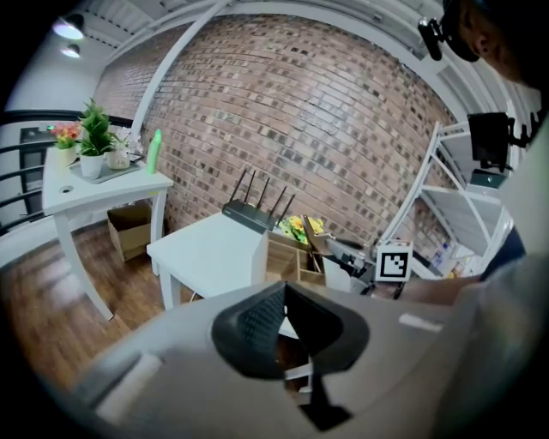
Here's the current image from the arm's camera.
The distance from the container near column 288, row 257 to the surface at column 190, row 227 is 32.6 cm.
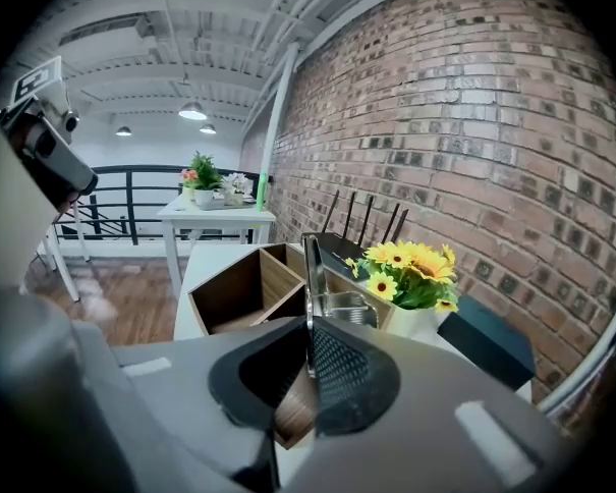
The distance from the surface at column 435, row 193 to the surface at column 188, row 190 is 120.9 cm.
